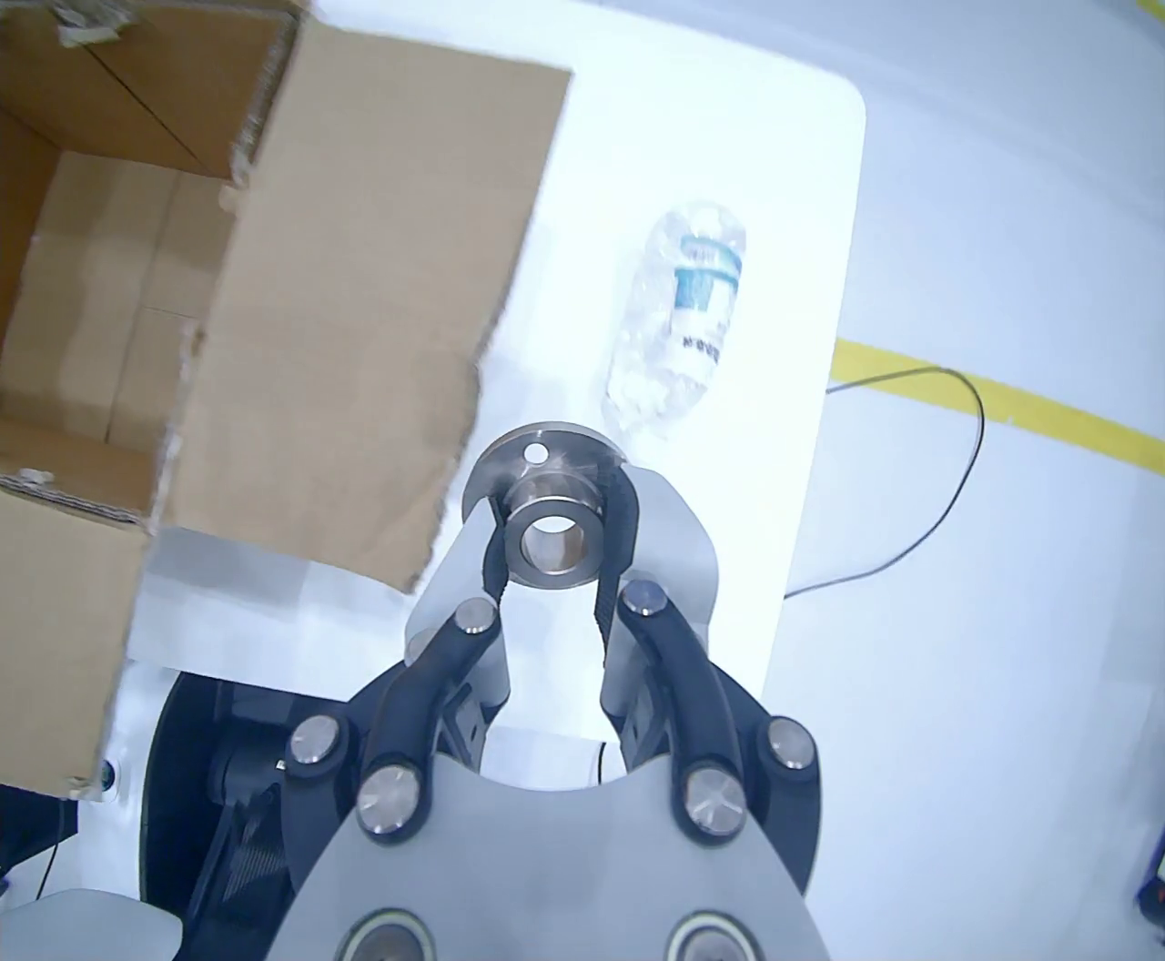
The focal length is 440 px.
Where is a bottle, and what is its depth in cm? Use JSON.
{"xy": [681, 301], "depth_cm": 29.4}
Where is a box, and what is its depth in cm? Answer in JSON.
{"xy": [252, 305], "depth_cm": 18.2}
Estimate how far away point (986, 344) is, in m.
1.02
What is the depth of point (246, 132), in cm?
17.9
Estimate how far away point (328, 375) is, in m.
0.18
